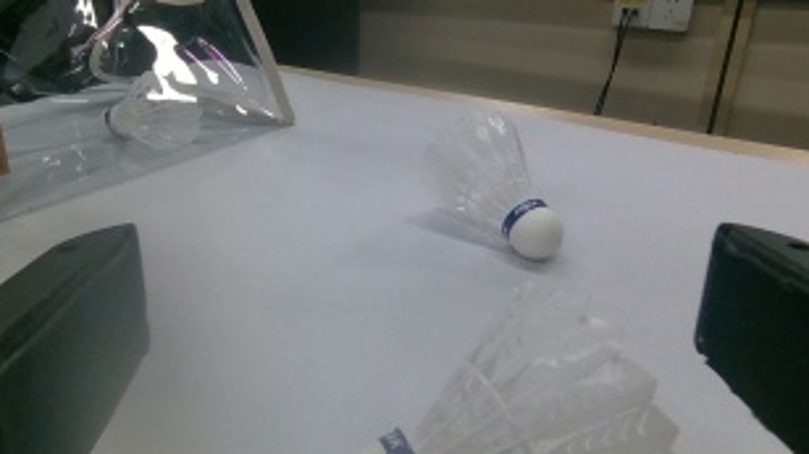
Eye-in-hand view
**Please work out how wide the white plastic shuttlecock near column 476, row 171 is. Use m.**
0.045 m

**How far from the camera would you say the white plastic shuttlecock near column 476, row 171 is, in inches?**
11.4 in

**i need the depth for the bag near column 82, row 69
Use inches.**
14.8 in

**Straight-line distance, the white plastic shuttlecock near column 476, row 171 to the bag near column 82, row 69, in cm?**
26.8 cm

